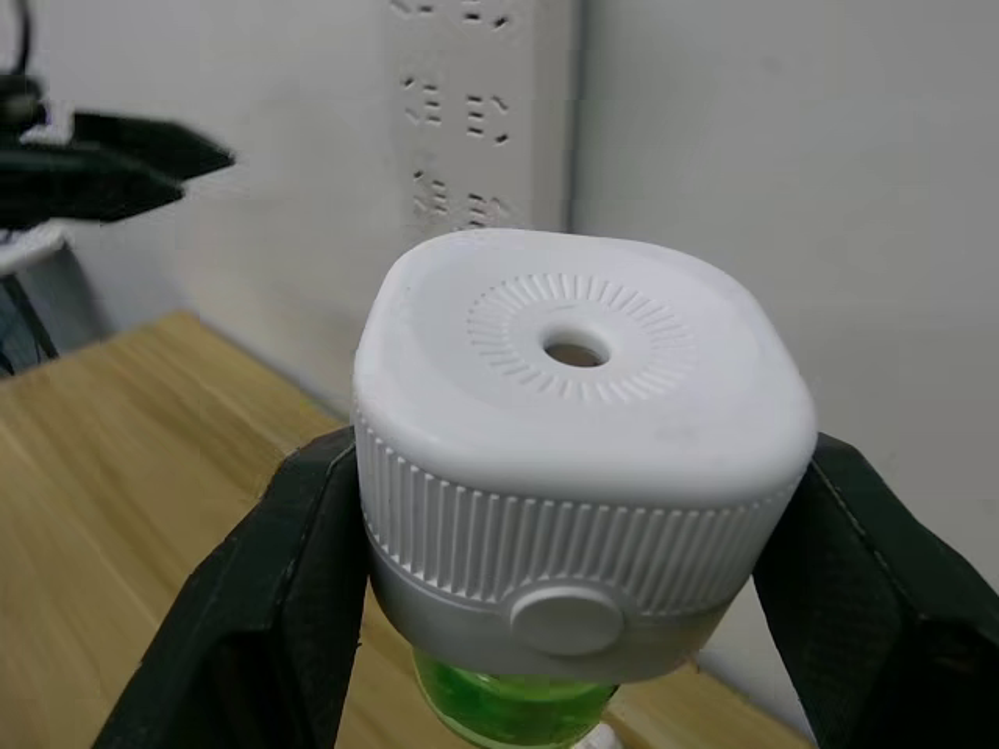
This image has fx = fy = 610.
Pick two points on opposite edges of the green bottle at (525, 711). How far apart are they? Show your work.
Physical size ≈ 2.9 cm
Endpoints: (424, 693), (597, 725)
Size in pixels = √((597 - 424)² + (725 - 693)²) = 176 px
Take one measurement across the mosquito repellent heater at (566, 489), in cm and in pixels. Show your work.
Physical size ≈ 5.0 cm
Endpoints: (359, 489), (796, 489)
Size in pixels = 796 - 359 = 437 px
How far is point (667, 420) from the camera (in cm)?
6.7
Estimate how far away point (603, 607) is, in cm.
6.8
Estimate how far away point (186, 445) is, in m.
0.51
